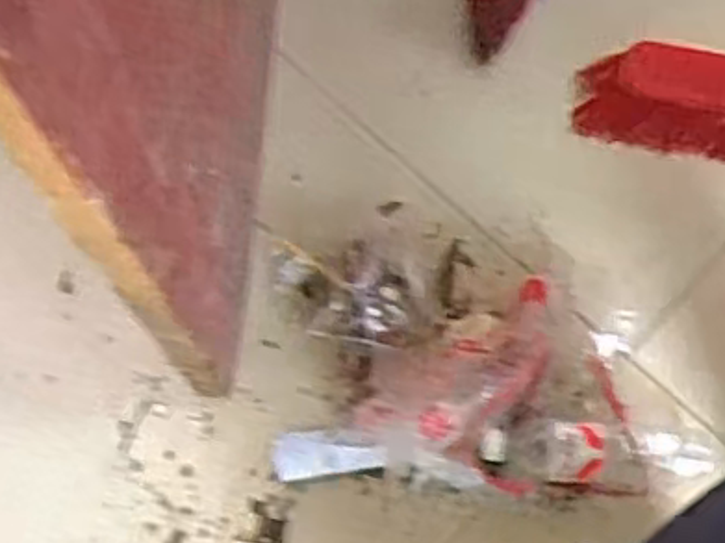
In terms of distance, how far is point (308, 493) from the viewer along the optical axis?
3.669 ft

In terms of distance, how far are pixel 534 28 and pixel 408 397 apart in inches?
21.41

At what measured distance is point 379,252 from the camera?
1162 mm

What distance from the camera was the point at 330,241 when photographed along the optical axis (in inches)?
45.38

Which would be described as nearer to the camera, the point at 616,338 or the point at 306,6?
the point at 616,338

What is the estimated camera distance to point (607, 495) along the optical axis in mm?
1097

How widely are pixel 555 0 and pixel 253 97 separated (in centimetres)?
40.8

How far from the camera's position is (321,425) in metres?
1.136

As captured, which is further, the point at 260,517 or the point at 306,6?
the point at 306,6

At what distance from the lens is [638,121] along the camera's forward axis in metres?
0.933

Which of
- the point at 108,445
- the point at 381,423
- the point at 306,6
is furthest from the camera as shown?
the point at 306,6

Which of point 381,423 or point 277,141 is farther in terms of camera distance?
point 277,141

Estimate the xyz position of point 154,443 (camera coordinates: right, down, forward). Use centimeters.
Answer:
(-21.6, 18.0, 114.4)

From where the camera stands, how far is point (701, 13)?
1.442 meters

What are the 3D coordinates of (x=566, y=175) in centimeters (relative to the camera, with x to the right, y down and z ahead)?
(24.0, -11.4, 127.4)

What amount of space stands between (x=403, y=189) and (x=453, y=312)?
0.543 feet

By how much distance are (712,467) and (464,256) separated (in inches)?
13.46

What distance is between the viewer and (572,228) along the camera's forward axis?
1.214 metres

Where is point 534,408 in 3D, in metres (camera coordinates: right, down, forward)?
(0.179, 0.143, 1.119)

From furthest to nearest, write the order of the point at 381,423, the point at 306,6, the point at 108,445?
the point at 306,6
the point at 108,445
the point at 381,423

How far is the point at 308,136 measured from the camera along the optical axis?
123.1cm

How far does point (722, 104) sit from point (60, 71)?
550 mm

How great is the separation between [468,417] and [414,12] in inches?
22.97
